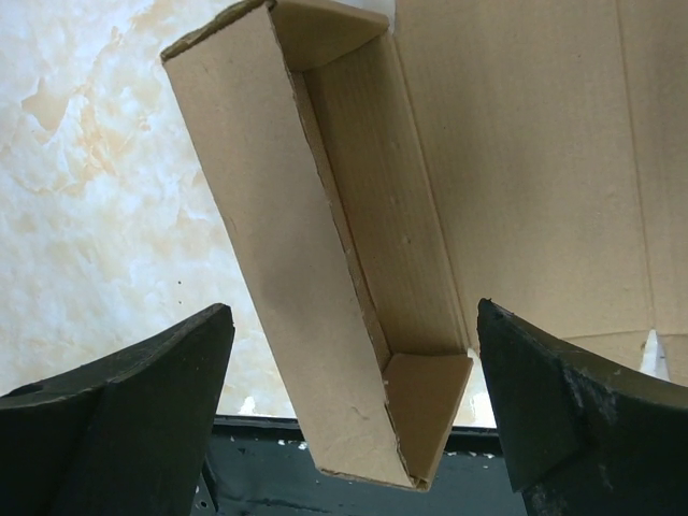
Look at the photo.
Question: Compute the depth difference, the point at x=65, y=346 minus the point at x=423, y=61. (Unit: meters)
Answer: 0.160

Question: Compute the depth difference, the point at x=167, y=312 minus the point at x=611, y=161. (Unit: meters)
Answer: 0.118

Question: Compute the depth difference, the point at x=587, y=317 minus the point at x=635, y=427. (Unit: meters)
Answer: 0.149

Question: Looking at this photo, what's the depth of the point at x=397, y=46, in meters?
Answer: 0.200

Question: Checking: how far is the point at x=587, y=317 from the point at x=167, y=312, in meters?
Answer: 0.272

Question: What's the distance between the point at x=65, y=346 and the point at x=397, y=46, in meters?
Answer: 0.358

